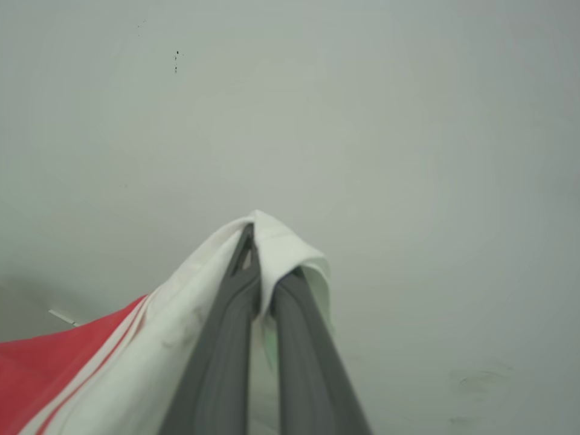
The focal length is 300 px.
farther from lens, the spot at pixel (45, 95) or the spot at pixel (179, 68) = the spot at pixel (45, 95)
range the spot at pixel (578, 54) to the spot at pixel (45, 95) = 934 millimetres
range to the spot at pixel (373, 308) = 541 millimetres
farther object (the spot at pixel (452, 408) | the spot at pixel (526, 241)) = the spot at pixel (452, 408)
Distance (the spot at pixel (452, 408), the spot at pixel (373, 308)) = 238 millimetres
depth margin the spot at pixel (185, 35) over the spot at pixel (578, 54) = 107 millimetres
direct distance the spot at pixel (185, 35)–the spot at pixel (179, 68) = 56 millimetres
